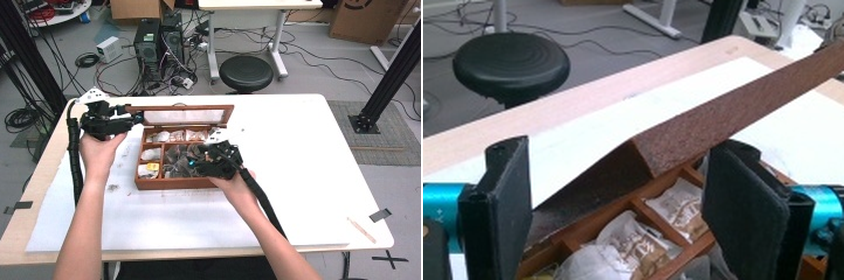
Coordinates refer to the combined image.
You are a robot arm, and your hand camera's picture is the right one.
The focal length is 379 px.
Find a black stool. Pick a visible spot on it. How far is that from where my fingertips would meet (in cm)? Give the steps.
Where the fingertips would meet: pixel (617, 186), depth ≈ 11.4 cm
Black stool: pixel (512, 64), depth ≈ 99.1 cm
Forward = object depth − fingertip depth = 99.1 − 11.4 = 87.7 cm
Right of the fingertips ≈ -20.0 cm
Down from the fingertips ≈ -26.2 cm
Distance = √(forward² + right² + down²) = √(87.7² + (-20.0)² + (-26.2)²) = 93.7 cm
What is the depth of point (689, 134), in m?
0.095
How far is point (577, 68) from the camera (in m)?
1.950
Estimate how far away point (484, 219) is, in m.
0.079
